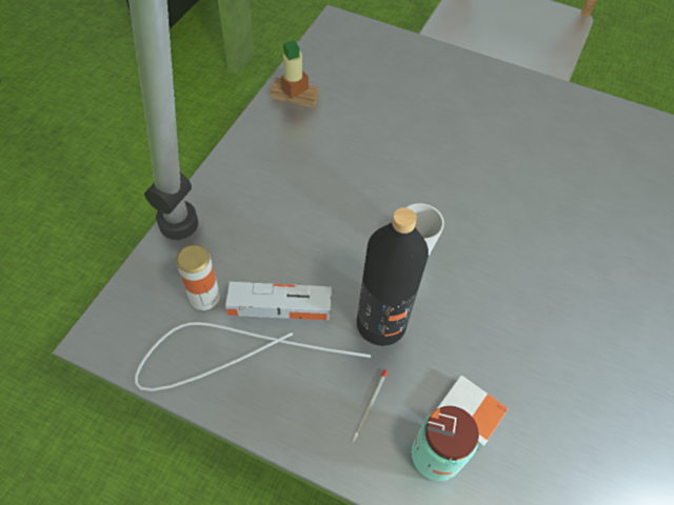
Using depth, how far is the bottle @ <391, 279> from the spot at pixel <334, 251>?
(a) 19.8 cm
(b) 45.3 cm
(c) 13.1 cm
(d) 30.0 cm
d

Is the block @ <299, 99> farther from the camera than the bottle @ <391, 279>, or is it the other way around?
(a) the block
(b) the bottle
a

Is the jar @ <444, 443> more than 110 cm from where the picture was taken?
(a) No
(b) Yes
a

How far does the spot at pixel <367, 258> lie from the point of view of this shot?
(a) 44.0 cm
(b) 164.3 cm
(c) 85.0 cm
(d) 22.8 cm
c

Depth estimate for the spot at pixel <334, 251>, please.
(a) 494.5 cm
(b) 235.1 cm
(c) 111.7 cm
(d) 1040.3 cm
c

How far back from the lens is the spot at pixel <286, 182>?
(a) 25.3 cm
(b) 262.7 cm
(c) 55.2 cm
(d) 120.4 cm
d

